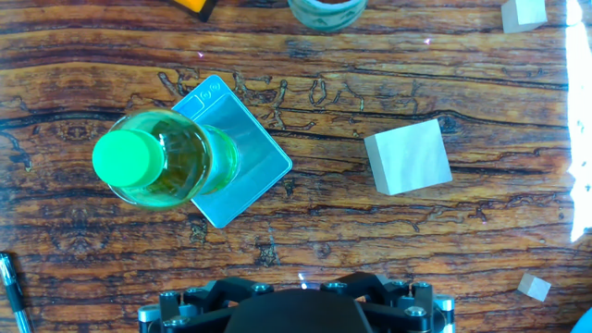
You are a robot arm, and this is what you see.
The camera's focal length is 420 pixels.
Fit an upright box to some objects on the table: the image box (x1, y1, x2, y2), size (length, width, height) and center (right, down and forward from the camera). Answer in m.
- white cube: [364, 119, 452, 195]; [0.063, 0.057, 0.063]; [0.104, -0.008, 0.410] m
- white cube: [518, 273, 551, 302]; [0.021, 0.020, 0.021]; [0.246, 0.125, 0.433] m

